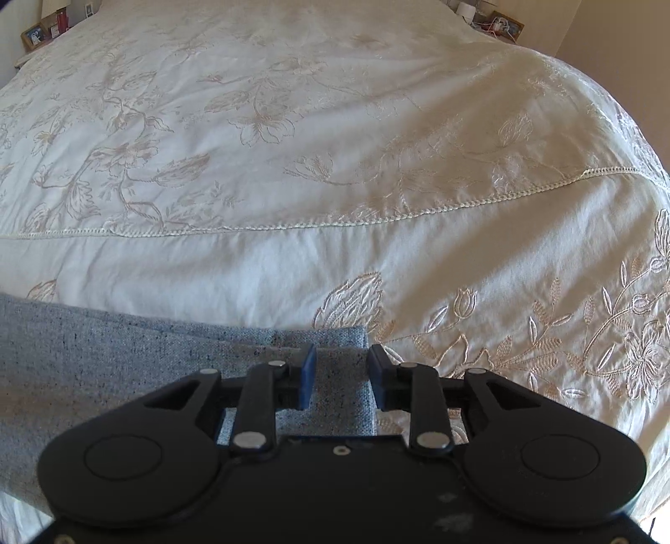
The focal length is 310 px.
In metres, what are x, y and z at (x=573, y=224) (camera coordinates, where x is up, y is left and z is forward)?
(0.039, -0.169, 0.184)

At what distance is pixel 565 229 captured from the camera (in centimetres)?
18.5

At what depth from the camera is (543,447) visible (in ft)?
0.16

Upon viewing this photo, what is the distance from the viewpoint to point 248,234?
0.748ft

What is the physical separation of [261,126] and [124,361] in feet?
0.89

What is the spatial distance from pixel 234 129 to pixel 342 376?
0.938 feet

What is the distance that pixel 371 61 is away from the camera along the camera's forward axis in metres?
0.42

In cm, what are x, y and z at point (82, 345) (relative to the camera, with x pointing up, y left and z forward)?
(-4.8, 18.6, 16.3)

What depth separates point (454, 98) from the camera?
1.060 feet

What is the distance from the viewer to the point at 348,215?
0.779 feet

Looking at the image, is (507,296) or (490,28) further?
(490,28)

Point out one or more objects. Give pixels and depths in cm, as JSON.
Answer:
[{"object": "wide bed", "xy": [292, 146], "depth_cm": 29.7}]

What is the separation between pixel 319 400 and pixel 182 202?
200 millimetres

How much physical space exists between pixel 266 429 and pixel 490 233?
20.1 centimetres

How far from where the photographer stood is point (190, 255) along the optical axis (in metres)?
0.21

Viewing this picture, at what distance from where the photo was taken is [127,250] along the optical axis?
21.0cm

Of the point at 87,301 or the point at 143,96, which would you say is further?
the point at 143,96

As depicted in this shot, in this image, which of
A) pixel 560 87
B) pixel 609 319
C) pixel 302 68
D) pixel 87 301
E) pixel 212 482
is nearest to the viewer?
pixel 212 482
